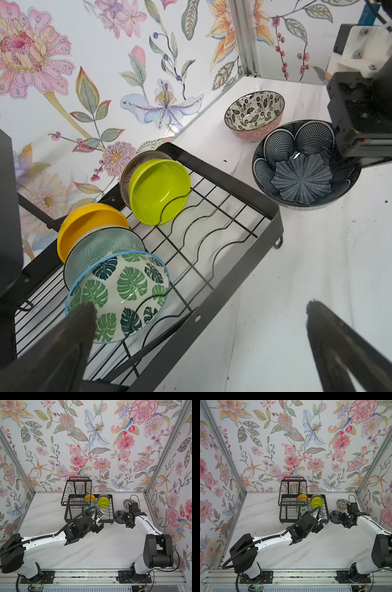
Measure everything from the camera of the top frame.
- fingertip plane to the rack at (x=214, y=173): 279mm
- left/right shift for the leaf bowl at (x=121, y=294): left: 113mm
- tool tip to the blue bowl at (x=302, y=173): 249mm
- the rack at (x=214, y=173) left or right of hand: right
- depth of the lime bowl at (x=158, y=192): 406mm
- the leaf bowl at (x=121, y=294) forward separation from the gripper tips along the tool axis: 164mm
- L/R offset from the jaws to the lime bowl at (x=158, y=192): left: 73mm
